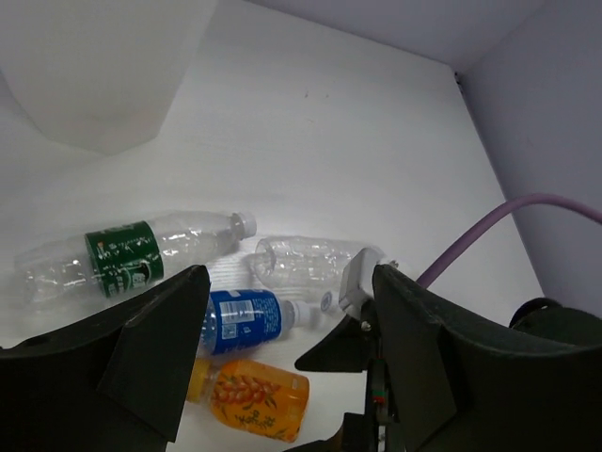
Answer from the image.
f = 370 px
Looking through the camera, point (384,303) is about 5 inches away.
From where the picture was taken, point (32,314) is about 13 inches away.
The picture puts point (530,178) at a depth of 31 inches.
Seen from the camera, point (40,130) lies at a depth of 15 inches.
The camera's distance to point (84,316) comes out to 14 inches.
